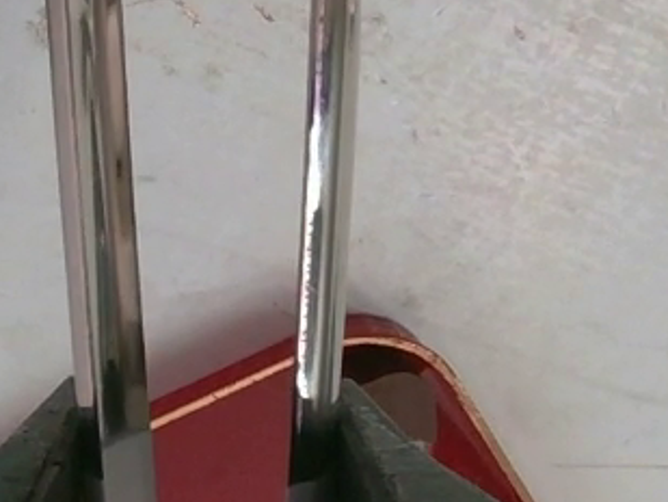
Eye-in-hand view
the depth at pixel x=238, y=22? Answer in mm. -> Approximately 229 millimetres.
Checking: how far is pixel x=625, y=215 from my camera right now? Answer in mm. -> Approximately 268 millimetres.
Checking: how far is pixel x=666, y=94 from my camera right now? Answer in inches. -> Approximately 9.8 inches.
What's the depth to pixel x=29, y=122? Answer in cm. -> Approximately 23.7 centimetres.
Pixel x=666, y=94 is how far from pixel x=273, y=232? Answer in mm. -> Approximately 108 millimetres.
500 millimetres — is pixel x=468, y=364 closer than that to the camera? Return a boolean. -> True
